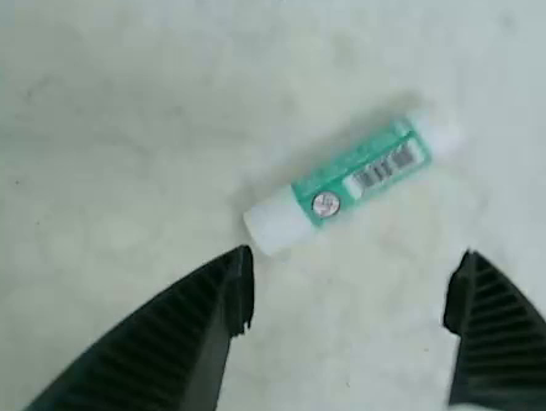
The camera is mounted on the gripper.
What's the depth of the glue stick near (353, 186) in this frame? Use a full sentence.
Relative to the camera, the glue stick near (353, 186) sits at a depth of 209 millimetres.
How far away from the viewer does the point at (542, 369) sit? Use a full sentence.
The camera sees the point at (542, 369) at a depth of 93 millimetres.
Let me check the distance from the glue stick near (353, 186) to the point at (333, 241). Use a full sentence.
From the glue stick near (353, 186) to the point at (333, 241) it is 25 millimetres.
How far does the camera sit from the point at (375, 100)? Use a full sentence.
The point at (375, 100) lies at roughly 212 millimetres from the camera.
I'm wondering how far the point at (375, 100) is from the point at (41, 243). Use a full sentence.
distance from the point at (41, 243) to the point at (375, 100) is roughly 150 millimetres
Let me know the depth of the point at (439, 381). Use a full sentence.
As far as I can tell, the point at (439, 381) is 225 millimetres from the camera.
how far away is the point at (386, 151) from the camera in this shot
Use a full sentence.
The photo places the point at (386, 151) at a depth of 207 millimetres.
